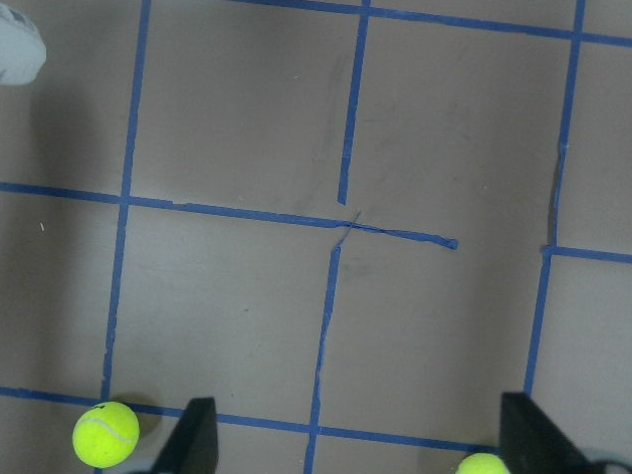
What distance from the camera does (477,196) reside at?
1.708ft

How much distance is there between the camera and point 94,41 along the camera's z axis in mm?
521

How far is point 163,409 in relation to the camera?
53.9cm

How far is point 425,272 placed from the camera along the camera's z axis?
0.525m

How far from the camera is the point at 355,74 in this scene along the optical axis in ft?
1.696

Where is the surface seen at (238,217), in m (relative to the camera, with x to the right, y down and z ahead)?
(-0.087, -0.022, 0.527)

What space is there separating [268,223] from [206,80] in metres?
0.173

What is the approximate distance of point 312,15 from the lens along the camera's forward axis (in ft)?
1.689

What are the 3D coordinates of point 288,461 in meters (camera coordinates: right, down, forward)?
(-0.031, 0.259, 0.538)

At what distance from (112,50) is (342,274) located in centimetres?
35.9

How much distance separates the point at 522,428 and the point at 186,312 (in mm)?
455

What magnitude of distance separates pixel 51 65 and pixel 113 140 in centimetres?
10.8

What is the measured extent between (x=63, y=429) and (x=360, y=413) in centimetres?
34.5

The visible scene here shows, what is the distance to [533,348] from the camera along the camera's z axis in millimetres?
527

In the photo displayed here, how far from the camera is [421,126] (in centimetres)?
51.8

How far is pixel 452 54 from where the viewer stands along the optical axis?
0.514 meters

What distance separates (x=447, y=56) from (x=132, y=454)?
0.578 m

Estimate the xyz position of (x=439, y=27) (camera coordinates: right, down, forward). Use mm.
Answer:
(136, -231, 513)
